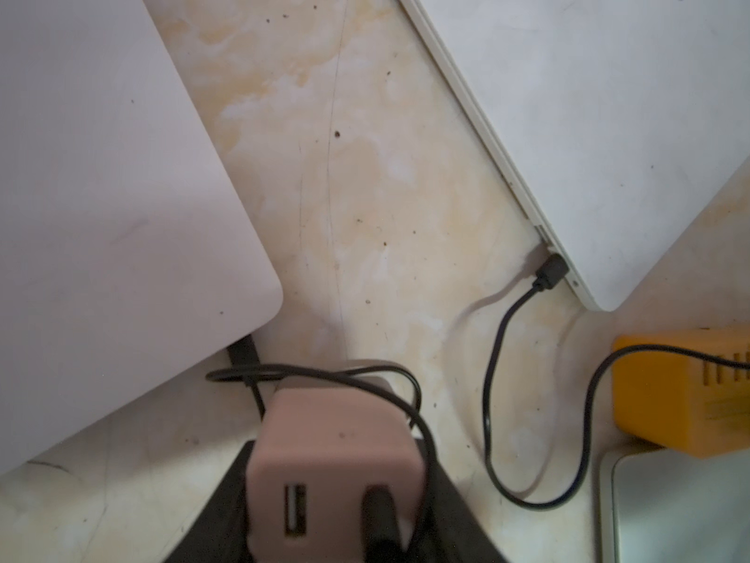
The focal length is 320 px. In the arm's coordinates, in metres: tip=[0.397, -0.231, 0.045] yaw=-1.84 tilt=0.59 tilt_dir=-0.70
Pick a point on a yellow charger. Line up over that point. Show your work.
Yellow charger: pixel (696, 390)
Where the gripper would land: (331, 457)
Offset right in the image ≈ 0.171 m
Offset up in the image ≈ 0.006 m
Image right, in the arm's axes = (cos(yaw), sin(yaw)) = (cos(-1.84), sin(-1.84)) = (-0.266, -0.964)
Image up, in the arm's axes = (-sin(yaw), cos(yaw)) = (0.964, -0.266)
Move = offset right × image right + offset up × image up = 0.171 × (-0.266, -0.964) + 0.006 × (0.964, -0.266) = (-0.040, -0.166) m
Goal = tip + move = (0.397, -0.231) + (-0.040, -0.166) = (0.357, -0.397) m
Distance to move = √((-0.040)² + (-0.166)²) = 0.171 m
Lined up already (within 0.02 m)? 0.171 ≥ 0.02, so no
